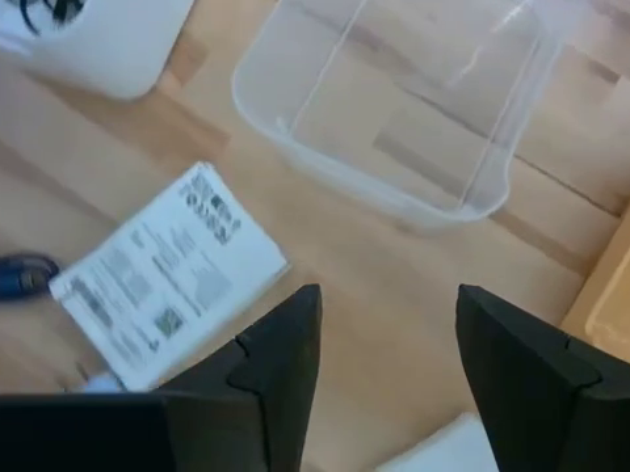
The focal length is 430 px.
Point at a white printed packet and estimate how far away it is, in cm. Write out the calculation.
Pixel: (190, 261)
Edge pixels: (92, 342), (248, 216)
Size in pixels = √((248 − 92)² + (342 − 216)²) = 201 px
Actual size ≈ 11.0 cm
Distance = focal length × actual size ÷ size in pixels = 430 × 11.0 ÷ 201 = 23.5 cm
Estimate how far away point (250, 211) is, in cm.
27.0
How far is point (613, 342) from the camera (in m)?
0.25
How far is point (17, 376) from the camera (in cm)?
25.4
